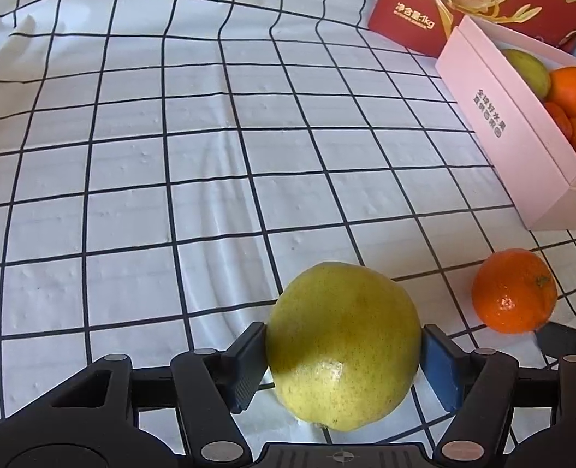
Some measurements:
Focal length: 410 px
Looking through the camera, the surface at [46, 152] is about 214 millimetres away.
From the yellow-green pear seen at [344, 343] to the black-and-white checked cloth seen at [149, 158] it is 164 millimetres.
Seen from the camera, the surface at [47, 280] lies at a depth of 174 millimetres.
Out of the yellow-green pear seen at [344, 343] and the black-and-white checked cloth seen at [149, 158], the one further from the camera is the black-and-white checked cloth.
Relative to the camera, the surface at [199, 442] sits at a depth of 64 millimetres.
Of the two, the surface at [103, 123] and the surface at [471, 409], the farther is the surface at [103, 123].
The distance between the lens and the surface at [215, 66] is 288 millimetres.
